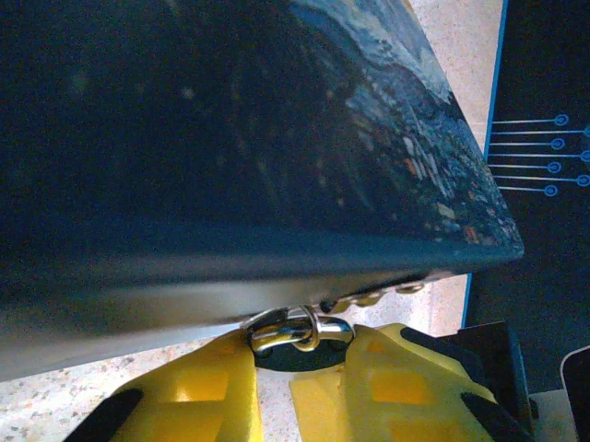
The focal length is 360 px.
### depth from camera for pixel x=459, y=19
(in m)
It's 0.41 m away.

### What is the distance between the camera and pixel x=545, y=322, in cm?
About 57 cm.

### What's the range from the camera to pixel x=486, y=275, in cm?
That's 62 cm.

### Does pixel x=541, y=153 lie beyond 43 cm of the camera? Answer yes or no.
Yes

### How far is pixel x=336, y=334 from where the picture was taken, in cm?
8 cm or so.

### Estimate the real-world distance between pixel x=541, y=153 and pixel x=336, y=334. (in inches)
Somewhere around 25 in.

